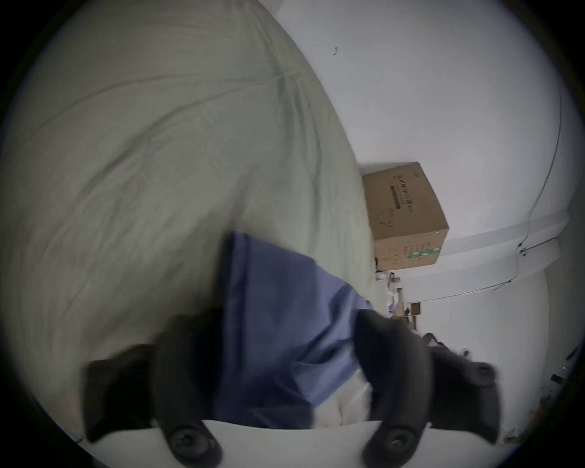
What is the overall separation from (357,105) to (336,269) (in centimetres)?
105.0

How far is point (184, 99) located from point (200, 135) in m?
0.033

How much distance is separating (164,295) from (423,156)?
1.518 meters

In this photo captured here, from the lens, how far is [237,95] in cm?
12.5

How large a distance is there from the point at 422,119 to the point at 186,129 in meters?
1.317

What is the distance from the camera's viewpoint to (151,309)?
0.176 ft

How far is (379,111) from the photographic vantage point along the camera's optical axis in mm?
805

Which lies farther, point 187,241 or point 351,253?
point 351,253

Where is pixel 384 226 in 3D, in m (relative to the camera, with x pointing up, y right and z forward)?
(0.050, 0.559, 0.960)

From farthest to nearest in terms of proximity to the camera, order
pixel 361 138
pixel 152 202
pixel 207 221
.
pixel 361 138
pixel 207 221
pixel 152 202

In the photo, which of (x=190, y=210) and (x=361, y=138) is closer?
(x=190, y=210)

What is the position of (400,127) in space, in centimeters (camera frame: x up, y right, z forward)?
(70.9, 71.2, 85.5)

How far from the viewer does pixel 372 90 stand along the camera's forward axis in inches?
27.65

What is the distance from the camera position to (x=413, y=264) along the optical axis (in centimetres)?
112.2

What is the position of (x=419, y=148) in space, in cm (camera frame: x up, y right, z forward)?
(62.6, 91.6, 93.1)

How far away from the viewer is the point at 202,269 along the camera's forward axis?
0.082 metres

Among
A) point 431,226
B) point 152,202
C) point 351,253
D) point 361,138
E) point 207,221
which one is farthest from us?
point 361,138

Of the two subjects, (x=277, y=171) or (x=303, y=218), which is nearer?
(x=277, y=171)

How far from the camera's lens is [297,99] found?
10.67 inches

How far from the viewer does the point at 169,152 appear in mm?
72

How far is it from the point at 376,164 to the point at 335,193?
3.547 ft

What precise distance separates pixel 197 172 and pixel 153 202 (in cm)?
3.4

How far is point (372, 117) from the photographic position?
858mm
